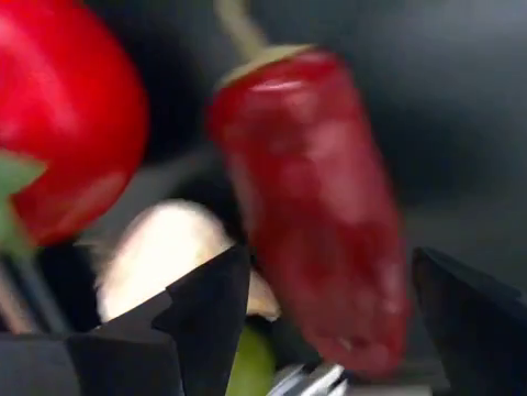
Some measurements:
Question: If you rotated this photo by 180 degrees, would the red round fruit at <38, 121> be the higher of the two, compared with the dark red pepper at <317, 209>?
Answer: no

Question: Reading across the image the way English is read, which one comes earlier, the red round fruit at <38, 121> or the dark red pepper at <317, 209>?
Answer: the red round fruit

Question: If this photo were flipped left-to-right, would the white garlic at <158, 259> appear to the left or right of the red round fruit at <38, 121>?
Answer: left

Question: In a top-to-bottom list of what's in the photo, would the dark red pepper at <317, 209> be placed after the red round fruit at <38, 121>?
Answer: yes

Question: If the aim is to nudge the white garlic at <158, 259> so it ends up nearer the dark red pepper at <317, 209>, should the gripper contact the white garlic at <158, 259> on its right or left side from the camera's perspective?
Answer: left

